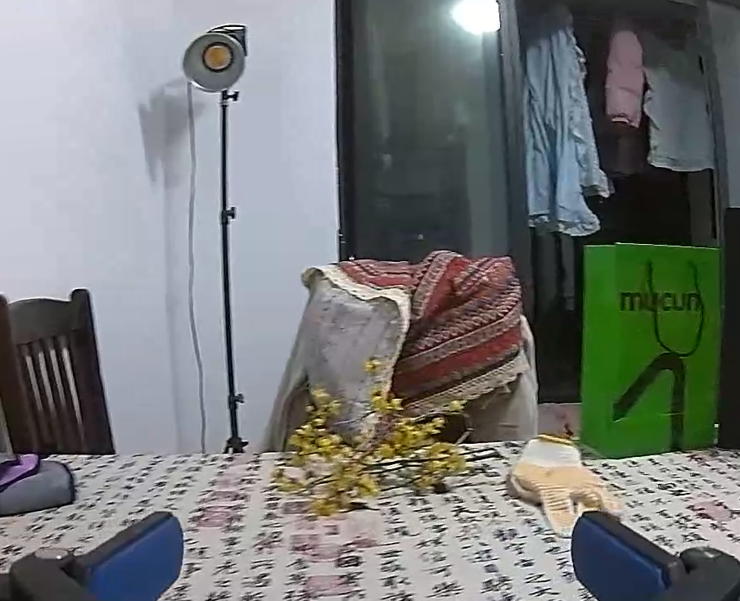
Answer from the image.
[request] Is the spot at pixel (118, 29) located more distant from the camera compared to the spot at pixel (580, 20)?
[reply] no
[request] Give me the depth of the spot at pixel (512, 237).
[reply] roughly 2.3 m
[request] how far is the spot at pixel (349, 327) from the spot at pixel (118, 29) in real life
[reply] roughly 1.1 m
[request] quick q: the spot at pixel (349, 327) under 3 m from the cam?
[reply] yes
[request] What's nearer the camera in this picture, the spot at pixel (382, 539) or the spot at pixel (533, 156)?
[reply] the spot at pixel (382, 539)
